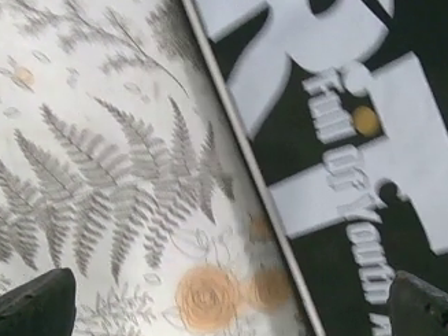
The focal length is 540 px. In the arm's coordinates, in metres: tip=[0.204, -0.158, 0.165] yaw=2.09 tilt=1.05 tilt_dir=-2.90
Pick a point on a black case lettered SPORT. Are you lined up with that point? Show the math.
Black case lettered SPORT: pixel (419, 136)
Spot straight below the gripper: (107, 280)
Offset right in the image ~ 0.103 m
Offset up in the image ~ 0.062 m
Image right, in the arm's axes = (cos(yaw), sin(yaw)) = (cos(2.09), sin(2.09)) = (-0.496, 0.868)
Image up, in the arm's axes = (-sin(yaw), cos(yaw)) = (-0.868, -0.496)
Move = offset right * image right + offset up * image up = 0.103 * (-0.496, 0.868) + 0.062 * (-0.868, -0.496) = (-0.105, 0.059) m
Goal = tip + move = (0.204, -0.158) + (-0.105, 0.059) = (0.099, -0.099) m
Distance to move = sqrt((-0.105)**2 + 0.059**2) = 0.120 m
Lined up (within 0.02 m)? 0.120 >= 0.02, so no
